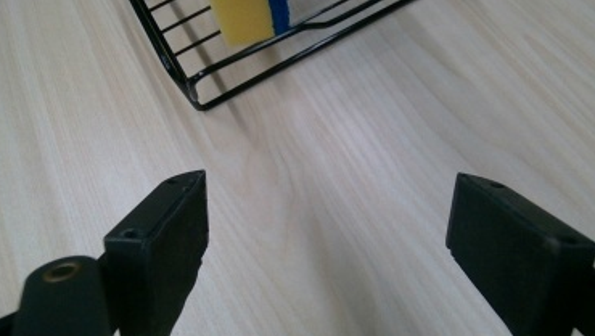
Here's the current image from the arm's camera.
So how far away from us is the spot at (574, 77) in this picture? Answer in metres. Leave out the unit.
0.198
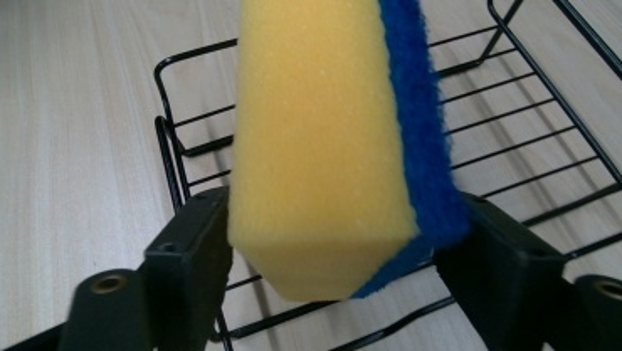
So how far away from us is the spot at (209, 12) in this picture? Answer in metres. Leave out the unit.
0.267
